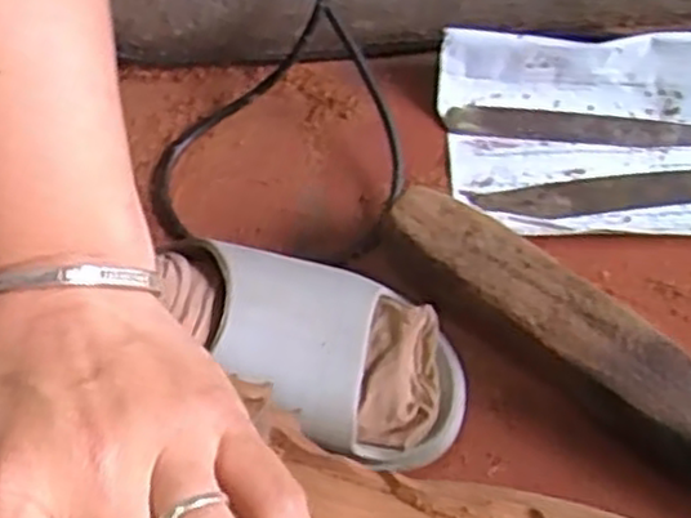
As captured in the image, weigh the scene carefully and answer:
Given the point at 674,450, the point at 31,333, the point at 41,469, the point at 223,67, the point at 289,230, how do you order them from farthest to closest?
the point at 223,67
the point at 289,230
the point at 674,450
the point at 31,333
the point at 41,469

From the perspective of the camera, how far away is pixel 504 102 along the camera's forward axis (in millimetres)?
556

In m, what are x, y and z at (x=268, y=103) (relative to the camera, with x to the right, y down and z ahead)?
(-0.049, -0.099, 0.568)

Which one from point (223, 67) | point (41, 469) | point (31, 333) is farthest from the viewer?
point (223, 67)

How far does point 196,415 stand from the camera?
23.2 cm

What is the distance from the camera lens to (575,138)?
548 mm

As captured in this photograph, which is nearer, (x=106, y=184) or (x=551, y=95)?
(x=106, y=184)

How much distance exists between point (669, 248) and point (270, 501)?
0.359 meters

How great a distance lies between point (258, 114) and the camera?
0.563m

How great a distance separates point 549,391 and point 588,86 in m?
0.196

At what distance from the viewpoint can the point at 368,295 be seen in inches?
18.26

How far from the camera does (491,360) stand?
48.9cm

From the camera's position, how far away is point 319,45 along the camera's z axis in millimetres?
572

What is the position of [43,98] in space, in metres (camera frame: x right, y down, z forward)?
(-0.082, -0.044, 0.246)

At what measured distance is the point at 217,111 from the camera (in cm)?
55.5

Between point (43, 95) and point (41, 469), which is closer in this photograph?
point (41, 469)

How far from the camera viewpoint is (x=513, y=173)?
1.766 feet

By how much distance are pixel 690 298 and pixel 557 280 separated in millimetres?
100

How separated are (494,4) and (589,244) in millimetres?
174

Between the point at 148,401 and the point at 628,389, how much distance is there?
27.3 cm

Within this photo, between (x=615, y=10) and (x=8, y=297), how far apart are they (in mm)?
463

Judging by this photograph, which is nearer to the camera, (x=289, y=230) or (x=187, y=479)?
(x=187, y=479)

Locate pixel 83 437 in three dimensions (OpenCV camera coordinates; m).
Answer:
(-0.062, 0.042, 0.214)
